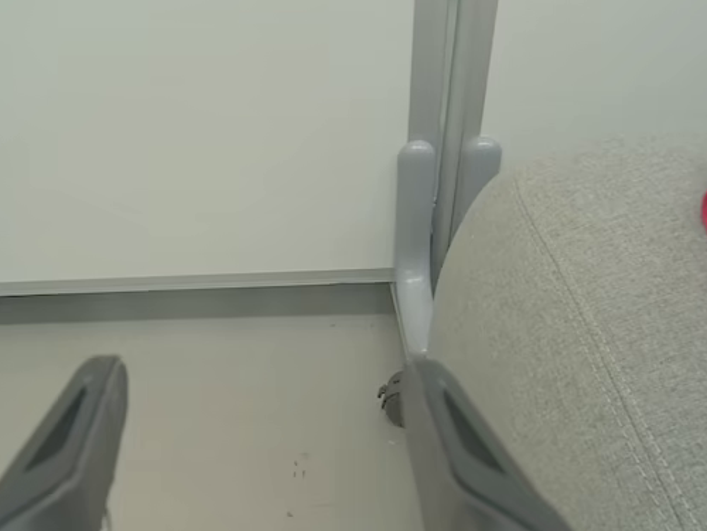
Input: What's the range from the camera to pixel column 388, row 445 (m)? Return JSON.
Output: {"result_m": 0.708}
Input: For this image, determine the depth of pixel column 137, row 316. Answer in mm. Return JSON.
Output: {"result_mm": 886}
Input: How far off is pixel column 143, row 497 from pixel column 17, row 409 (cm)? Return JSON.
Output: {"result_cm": 21.4}
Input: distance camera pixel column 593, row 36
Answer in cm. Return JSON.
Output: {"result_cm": 72.5}
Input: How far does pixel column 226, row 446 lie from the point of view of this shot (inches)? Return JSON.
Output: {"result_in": 27.5}
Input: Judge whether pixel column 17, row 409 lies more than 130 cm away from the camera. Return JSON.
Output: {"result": false}
